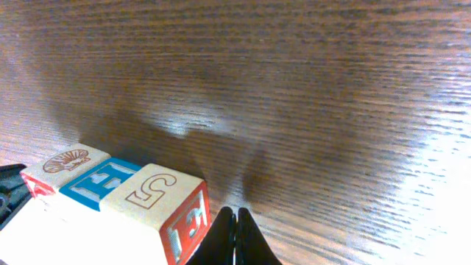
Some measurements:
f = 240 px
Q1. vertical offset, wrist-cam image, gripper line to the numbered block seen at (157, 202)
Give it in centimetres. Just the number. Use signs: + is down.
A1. -0.9

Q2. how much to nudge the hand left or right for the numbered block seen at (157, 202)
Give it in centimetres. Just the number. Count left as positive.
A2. 2.8

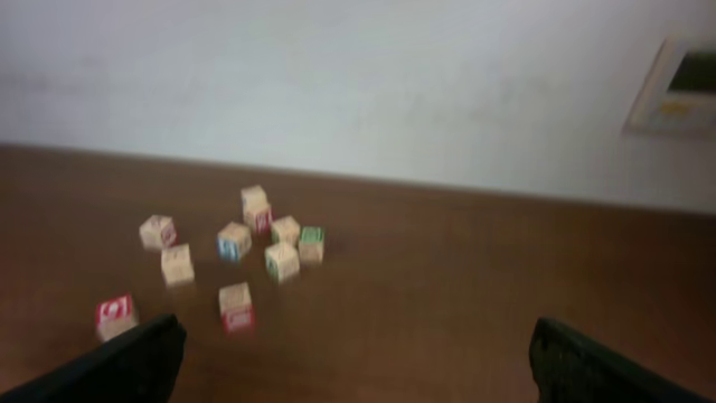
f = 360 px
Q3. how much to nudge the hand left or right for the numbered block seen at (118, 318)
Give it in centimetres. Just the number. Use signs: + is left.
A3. 23.4

